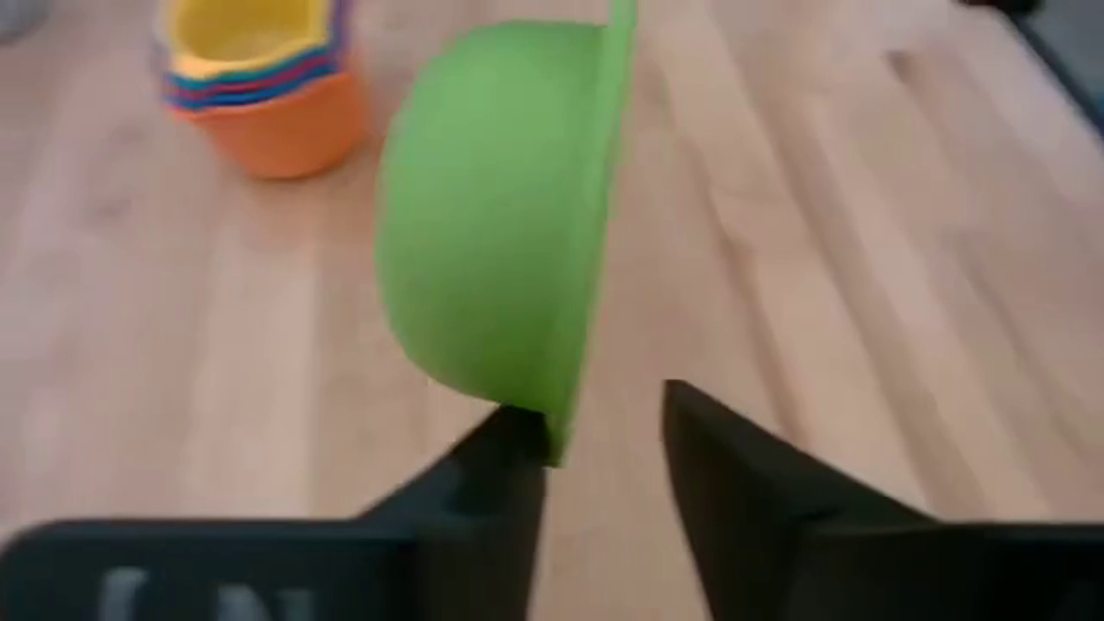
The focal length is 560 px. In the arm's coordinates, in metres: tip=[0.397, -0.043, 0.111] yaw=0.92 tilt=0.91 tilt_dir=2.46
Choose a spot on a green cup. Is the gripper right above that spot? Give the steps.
Green cup: at (501, 152)
Spot straight below the gripper: (576, 529)
Gap right in the image ≈ -0.019 m
Gap up in the image ≈ 0.020 m
Image right, in the arm's axes = (cos(yaw), sin(yaw)) = (cos(0.92), sin(0.92)) = (0.606, 0.796)
Image up, in the arm's axes = (-sin(yaw), cos(yaw)) = (-0.796, 0.606)
Move = gap right × image right + gap up × image up = -0.019 × (0.606, 0.796) + 0.020 × (-0.796, 0.606) = (-0.027, -0.003) m
New position = tip + move = (0.397, -0.043) + (-0.027, -0.003) = (0.370, -0.046) m
Length of the move = √((-0.027)² + (-0.003)²) = 0.027 m
Lined up (within 0.02 m)? 0.027 ≥ 0.02, so no
